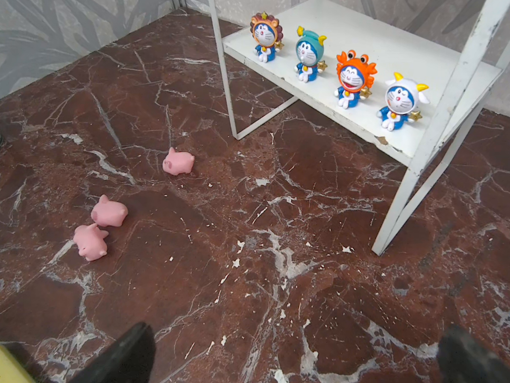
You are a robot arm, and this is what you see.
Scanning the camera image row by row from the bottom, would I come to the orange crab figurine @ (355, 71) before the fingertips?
No.
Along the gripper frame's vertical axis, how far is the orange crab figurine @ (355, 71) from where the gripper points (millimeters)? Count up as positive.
44
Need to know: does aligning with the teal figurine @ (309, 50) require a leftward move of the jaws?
No.
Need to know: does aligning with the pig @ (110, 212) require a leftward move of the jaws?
Yes.
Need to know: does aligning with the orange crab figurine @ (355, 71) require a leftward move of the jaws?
No.
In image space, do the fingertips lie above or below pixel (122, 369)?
Above.
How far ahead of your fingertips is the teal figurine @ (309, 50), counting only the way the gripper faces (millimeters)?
255
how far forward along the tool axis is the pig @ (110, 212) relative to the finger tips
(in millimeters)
260
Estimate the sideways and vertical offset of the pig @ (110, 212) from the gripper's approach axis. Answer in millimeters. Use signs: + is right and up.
(-237, -132)
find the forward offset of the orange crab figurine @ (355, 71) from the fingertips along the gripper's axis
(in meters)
0.215
